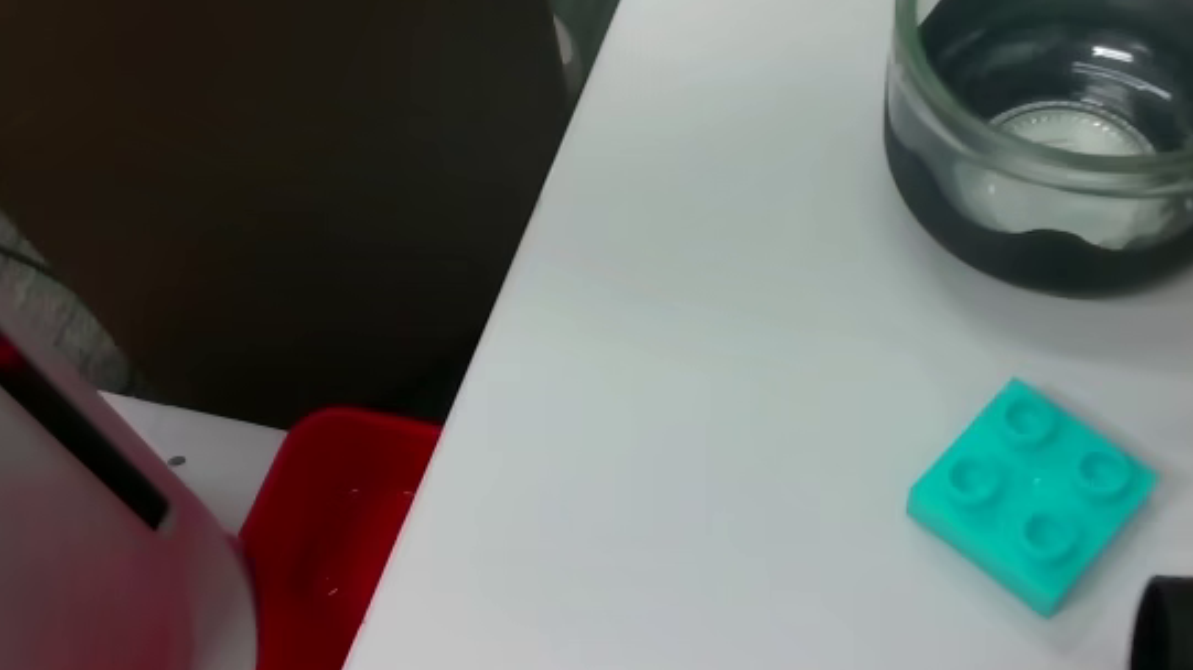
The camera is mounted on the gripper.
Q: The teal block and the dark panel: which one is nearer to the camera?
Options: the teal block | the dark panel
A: the teal block
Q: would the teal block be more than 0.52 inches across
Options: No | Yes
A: Yes
